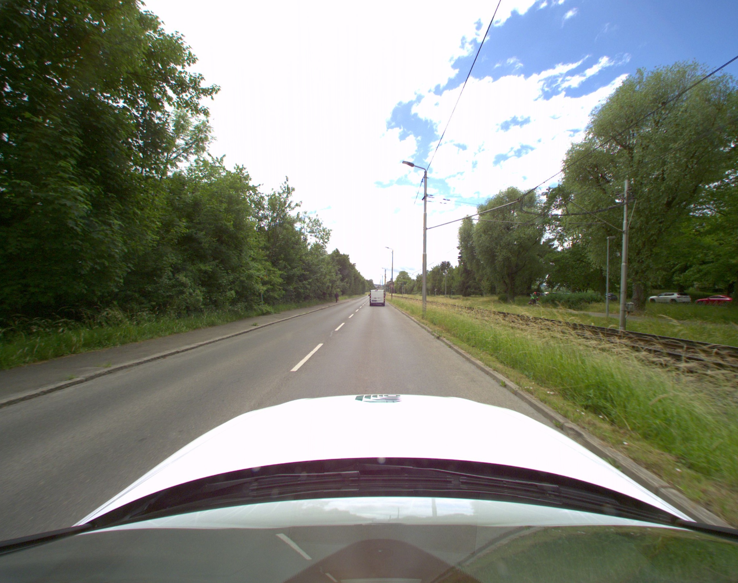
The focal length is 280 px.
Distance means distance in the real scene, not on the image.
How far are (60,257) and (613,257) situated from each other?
3274cm

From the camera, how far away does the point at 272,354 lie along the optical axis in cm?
694

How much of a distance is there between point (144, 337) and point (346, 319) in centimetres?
899

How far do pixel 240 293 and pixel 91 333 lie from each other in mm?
7995

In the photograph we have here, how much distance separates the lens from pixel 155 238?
9.48 m

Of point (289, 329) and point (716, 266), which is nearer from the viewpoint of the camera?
point (289, 329)

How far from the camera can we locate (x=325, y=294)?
3932cm

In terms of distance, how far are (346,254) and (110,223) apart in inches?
2749

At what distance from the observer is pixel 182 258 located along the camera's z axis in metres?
12.0

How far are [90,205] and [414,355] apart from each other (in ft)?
26.1

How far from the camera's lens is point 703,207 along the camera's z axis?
2479 cm

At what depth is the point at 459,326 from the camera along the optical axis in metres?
8.40

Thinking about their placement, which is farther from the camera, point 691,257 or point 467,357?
point 691,257

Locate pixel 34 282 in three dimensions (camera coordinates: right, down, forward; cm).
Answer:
(-805, -16, 654)

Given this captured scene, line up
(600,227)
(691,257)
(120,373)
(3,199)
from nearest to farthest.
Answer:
(120,373), (3,199), (600,227), (691,257)

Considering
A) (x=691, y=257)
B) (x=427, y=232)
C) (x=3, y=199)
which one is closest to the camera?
(x=3, y=199)

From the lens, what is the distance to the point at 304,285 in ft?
88.3

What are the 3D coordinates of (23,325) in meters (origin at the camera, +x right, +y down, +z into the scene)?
(-8.92, 0.89, 7.02)

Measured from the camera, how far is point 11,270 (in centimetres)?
644

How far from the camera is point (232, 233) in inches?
575

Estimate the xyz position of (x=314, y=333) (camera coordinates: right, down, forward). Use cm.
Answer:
(-224, 162, 1034)

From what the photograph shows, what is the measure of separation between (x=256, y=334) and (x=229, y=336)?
924 mm

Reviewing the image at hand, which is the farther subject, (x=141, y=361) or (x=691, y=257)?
(x=691, y=257)
